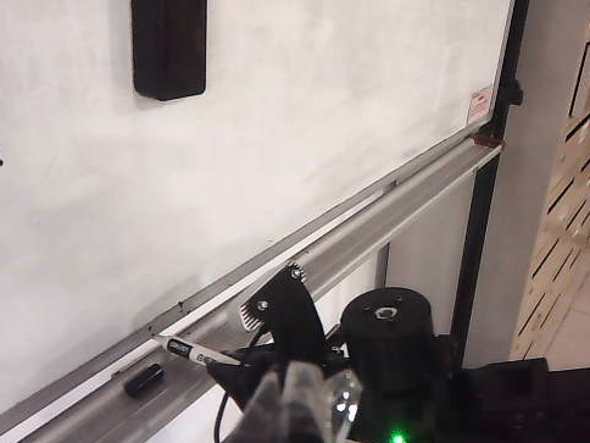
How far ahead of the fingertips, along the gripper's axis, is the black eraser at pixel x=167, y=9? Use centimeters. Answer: 33.8cm
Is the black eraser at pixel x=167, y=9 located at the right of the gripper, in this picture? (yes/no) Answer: no
